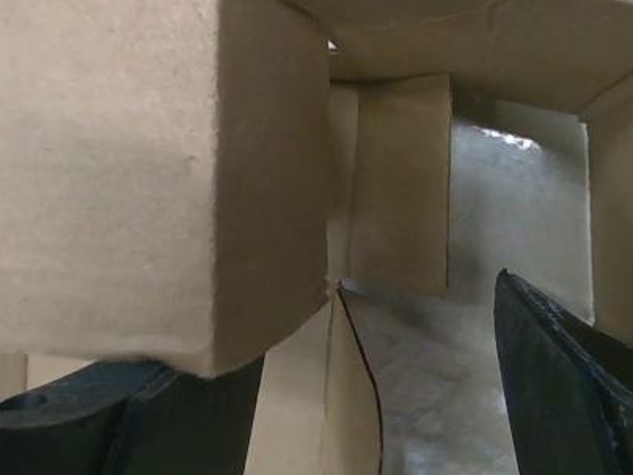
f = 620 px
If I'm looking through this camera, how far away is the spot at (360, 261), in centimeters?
Around 17.8 centimeters.
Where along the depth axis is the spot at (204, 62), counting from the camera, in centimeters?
Maybe 8.7 centimeters.
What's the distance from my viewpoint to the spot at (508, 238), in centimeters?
Around 17.1 centimeters.
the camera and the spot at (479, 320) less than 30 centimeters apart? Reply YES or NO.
YES
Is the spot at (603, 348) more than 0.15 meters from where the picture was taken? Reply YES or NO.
NO
